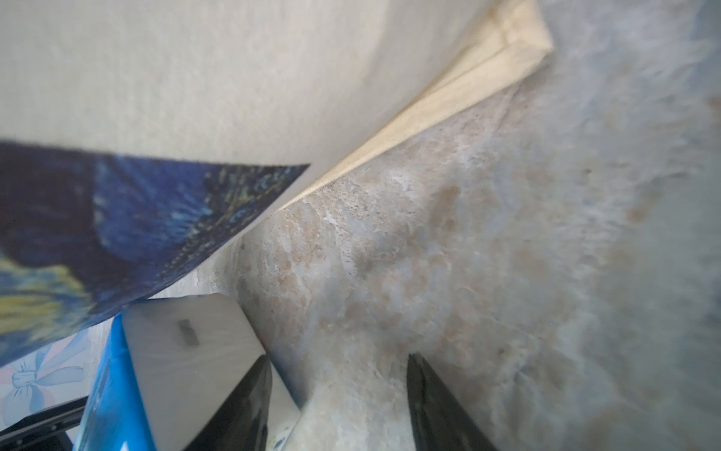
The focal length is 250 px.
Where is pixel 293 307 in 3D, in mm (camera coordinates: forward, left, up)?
(148, 30, -45)

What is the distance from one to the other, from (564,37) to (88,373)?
0.743 m

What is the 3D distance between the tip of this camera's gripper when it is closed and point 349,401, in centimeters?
3.2

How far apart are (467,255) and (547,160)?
0.038 m

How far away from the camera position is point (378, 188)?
0.121 metres

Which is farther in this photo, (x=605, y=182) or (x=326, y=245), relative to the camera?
(x=326, y=245)

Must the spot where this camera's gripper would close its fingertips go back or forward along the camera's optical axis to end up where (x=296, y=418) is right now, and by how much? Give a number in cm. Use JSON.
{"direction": "forward", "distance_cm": 3.4}

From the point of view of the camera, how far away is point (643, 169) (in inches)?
2.69

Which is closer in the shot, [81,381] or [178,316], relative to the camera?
[178,316]

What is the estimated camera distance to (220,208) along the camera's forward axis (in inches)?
2.71

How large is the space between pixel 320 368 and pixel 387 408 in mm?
39

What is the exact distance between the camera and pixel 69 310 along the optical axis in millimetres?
73

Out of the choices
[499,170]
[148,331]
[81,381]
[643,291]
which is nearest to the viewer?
[643,291]

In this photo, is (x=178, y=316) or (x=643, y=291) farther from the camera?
(x=178, y=316)

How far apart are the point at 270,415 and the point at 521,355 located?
0.356 ft

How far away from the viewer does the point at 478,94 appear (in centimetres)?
9.4

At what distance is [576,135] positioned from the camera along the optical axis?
7.8 cm

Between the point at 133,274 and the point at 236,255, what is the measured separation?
0.409ft

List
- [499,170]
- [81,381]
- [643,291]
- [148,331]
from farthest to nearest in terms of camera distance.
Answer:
[81,381], [148,331], [499,170], [643,291]

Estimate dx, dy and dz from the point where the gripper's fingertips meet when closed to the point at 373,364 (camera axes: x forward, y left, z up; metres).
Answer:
(0.015, -0.012, -0.006)

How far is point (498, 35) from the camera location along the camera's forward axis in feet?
0.262

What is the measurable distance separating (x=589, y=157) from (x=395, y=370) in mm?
96

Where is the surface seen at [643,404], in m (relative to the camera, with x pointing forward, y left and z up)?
(0.064, -0.076, -0.042)

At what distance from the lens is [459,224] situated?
9.6 cm

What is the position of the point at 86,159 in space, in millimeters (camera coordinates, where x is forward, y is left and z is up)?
(43, 44, 11)

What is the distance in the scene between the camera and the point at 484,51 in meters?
0.083

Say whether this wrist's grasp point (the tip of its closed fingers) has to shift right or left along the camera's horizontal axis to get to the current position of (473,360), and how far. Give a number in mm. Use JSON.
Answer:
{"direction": "right", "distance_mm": 44}
